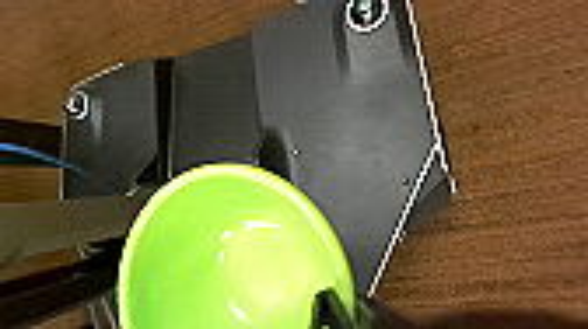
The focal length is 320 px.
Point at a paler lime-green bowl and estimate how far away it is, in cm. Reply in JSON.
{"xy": [232, 253], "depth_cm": 17.5}
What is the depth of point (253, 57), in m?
0.478
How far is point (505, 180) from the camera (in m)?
0.592
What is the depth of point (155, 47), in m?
0.882
